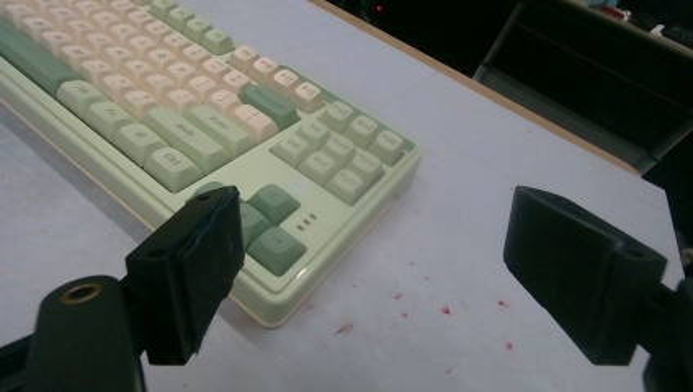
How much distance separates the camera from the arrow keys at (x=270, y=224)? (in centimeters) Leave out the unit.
16.5
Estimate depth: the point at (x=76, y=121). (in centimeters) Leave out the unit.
18.0
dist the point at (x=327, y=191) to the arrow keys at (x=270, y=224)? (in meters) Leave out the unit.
0.039
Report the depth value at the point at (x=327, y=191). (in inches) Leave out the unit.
7.5
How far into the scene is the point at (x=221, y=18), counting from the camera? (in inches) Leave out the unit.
14.7
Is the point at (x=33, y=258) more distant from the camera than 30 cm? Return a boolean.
false
